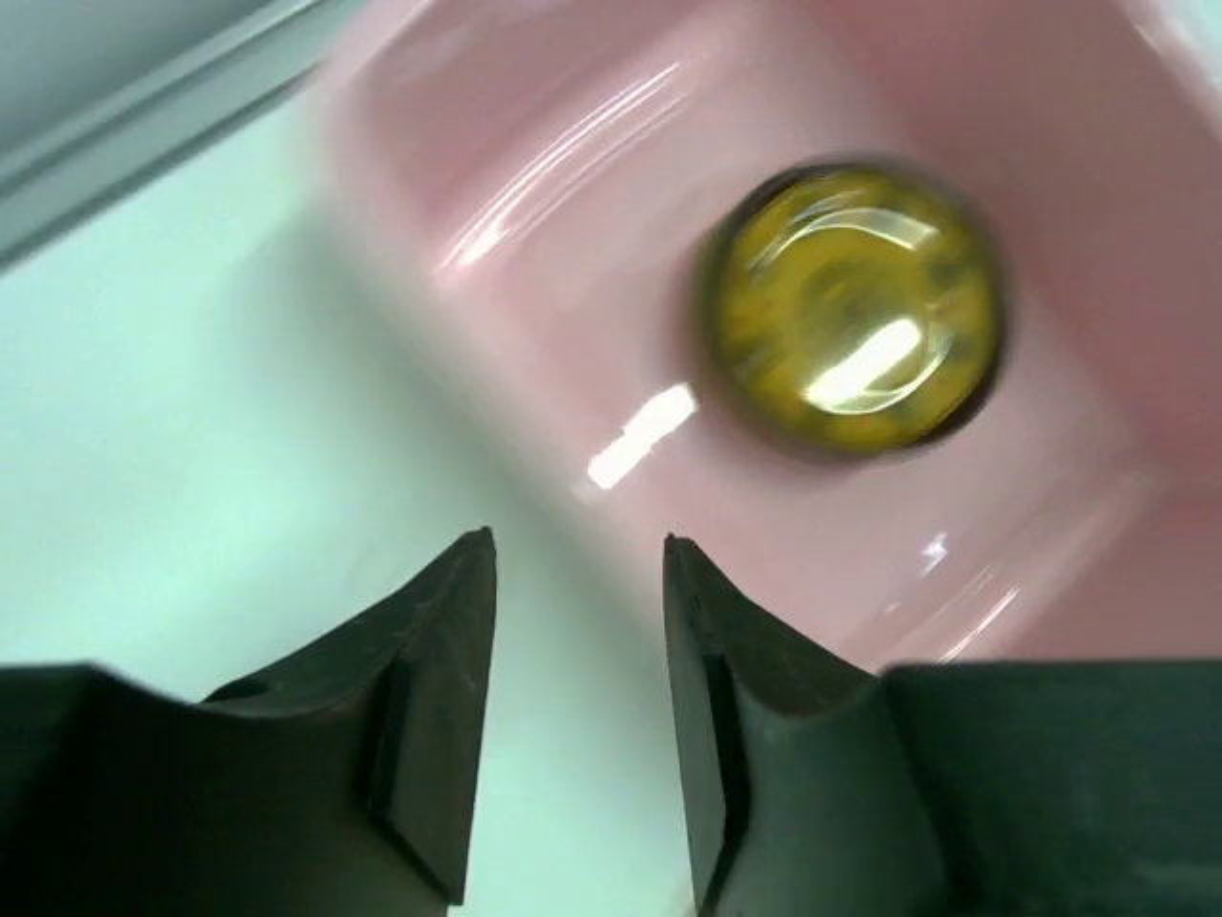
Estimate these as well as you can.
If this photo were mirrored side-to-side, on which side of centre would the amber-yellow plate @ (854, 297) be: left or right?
Left.
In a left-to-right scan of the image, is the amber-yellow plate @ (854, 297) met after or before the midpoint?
After.
